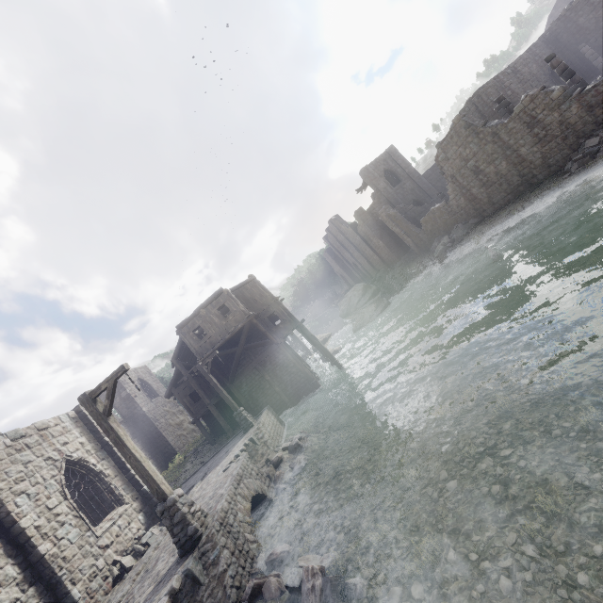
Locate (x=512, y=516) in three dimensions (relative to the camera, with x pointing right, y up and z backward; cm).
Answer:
(320, -327, -459)

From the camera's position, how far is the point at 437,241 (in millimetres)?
31266

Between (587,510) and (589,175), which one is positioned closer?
(587,510)

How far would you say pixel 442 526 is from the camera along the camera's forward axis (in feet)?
17.3

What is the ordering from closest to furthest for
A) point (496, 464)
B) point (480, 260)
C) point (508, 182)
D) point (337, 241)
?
point (496, 464)
point (480, 260)
point (508, 182)
point (337, 241)

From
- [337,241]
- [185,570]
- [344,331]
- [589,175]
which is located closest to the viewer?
[185,570]

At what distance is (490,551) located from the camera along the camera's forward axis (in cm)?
436

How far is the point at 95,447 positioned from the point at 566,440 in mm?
17142

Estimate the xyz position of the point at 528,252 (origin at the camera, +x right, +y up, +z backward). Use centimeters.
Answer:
(1085, 237, -1444)

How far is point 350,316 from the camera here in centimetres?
4369

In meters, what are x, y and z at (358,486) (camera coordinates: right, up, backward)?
(1.50, -4.88, -7.95)

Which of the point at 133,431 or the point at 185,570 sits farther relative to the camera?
the point at 133,431

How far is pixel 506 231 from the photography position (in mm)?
19344

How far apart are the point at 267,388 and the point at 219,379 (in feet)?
30.4

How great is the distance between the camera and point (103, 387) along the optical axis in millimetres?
8102

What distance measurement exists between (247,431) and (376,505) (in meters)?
11.7

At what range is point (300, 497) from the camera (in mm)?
9641

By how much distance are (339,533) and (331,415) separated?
7867 mm

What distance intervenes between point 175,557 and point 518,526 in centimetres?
807

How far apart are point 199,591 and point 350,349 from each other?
72.3ft

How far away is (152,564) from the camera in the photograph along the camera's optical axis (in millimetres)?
8922

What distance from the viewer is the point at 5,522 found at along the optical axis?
30.3ft

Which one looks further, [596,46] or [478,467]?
[596,46]
